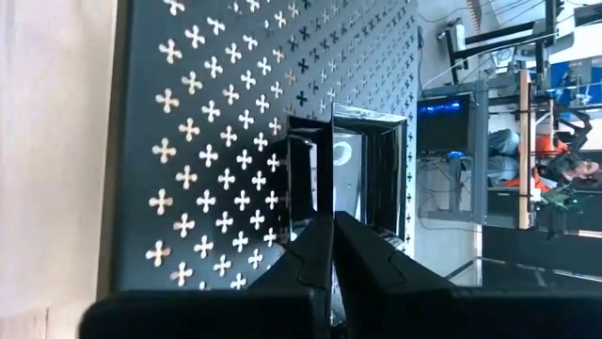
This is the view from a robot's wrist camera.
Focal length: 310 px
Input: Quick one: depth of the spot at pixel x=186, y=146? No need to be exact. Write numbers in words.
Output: Ten centimetres
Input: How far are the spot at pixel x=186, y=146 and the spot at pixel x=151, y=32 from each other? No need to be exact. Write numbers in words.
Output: Four centimetres
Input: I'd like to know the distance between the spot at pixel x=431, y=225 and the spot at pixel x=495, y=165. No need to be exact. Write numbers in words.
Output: Seventy-four centimetres
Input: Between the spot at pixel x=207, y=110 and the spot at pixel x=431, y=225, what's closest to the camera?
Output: The spot at pixel x=207, y=110
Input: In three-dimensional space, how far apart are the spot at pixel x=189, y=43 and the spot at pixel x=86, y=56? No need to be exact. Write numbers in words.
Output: Thirteen centimetres
